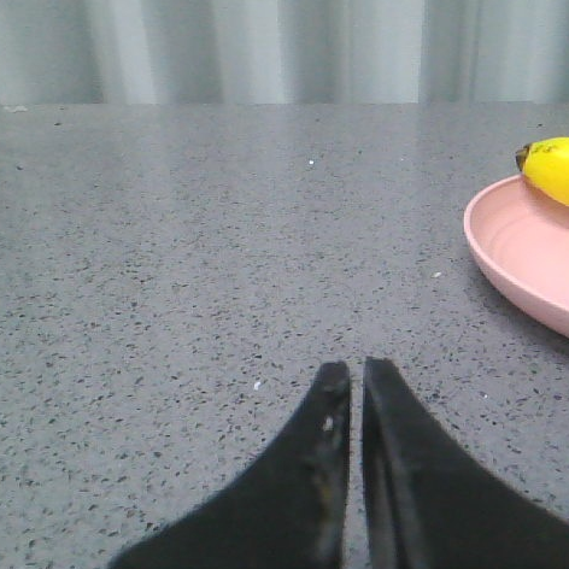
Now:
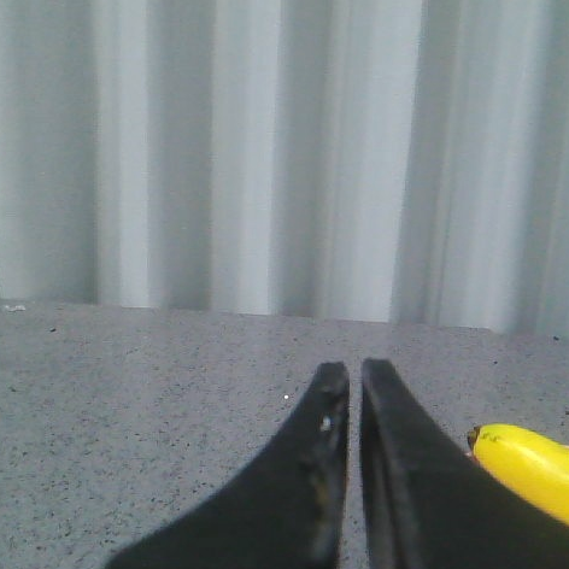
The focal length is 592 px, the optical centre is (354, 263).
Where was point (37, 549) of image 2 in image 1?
[55, 280]
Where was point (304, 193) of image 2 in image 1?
out of view
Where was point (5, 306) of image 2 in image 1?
[5, 108]
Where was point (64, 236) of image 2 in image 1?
[52, 27]
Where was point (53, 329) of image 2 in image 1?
[57, 123]
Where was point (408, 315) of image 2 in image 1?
[439, 93]
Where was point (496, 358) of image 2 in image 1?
[540, 123]
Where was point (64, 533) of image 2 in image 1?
[82, 267]
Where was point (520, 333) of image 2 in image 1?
[565, 102]
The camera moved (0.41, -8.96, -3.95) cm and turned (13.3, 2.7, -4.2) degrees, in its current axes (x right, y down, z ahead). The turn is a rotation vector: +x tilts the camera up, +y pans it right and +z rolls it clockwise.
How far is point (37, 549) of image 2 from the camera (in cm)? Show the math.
Match in image 1: (55, 280)
Lens distortion: small
With the camera's turn undone = (55, 280) rotated by (-13.3, -2.7, 4.2) degrees = (3, 398)
Parallax in y = 398 - 549 = -151 px
Pixels from centre = 398 - 263 = 135 px
Depth = (focal length × move down - pixels from centre × move ahead) / parallax = (592 × (-8.96) - 135 × (-3.95)) / (-151) = (-5304.32 - (-533.25)) / (-151) = -4771.07 / (-151) = 31.6 cm
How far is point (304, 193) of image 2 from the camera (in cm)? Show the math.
Match in image 1: out of view, so can't triangulate
Depth ≈ 69.4 cm
